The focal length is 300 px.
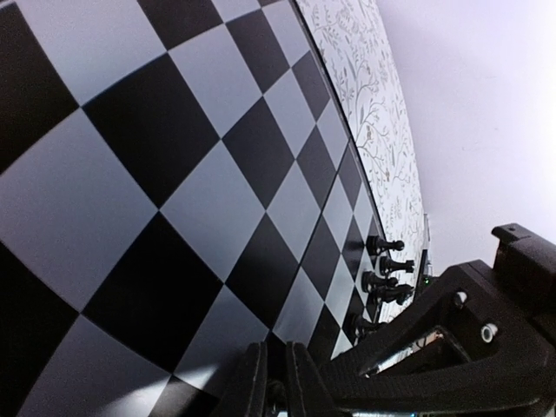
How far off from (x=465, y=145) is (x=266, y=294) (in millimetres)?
613

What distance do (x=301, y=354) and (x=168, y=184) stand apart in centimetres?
6.2

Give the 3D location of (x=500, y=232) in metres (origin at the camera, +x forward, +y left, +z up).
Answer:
(0.101, -0.096, -0.012)

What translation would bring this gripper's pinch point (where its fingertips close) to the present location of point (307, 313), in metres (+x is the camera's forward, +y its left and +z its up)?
(0.034, -0.014, 0.002)

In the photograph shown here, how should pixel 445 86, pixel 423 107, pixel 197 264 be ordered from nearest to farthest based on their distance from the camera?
1. pixel 197 264
2. pixel 445 86
3. pixel 423 107

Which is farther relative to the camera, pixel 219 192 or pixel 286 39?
pixel 286 39

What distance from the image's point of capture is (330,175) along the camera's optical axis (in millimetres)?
156

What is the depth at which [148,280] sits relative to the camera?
0.066 meters

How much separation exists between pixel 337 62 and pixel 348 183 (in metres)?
0.116

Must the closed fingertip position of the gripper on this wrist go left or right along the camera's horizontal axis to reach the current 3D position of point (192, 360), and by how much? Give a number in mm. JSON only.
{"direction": "left", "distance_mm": 24}

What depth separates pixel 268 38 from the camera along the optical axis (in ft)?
0.378

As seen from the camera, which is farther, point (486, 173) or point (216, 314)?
point (486, 173)

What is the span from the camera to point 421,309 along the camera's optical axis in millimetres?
102

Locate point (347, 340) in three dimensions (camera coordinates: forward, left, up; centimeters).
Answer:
(16.8, -4.5, -8.5)

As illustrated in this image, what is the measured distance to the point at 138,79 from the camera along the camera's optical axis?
6.5 cm

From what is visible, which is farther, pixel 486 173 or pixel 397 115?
pixel 486 173

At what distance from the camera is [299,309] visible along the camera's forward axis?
0.122 m

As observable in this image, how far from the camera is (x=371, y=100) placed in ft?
0.995

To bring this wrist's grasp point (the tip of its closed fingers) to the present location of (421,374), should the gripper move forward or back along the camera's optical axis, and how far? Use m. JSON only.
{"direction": "back", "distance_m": 0.019}

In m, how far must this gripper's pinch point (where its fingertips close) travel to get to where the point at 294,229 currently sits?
0.051

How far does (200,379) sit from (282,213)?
0.068 m

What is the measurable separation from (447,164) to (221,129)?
62.9 cm

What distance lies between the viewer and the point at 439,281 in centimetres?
10.9

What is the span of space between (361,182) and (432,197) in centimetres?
53.3

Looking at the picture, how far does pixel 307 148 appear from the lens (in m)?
0.137

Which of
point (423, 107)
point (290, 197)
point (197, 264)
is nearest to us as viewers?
point (197, 264)

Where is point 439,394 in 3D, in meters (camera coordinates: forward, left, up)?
(0.066, -0.048, -0.056)
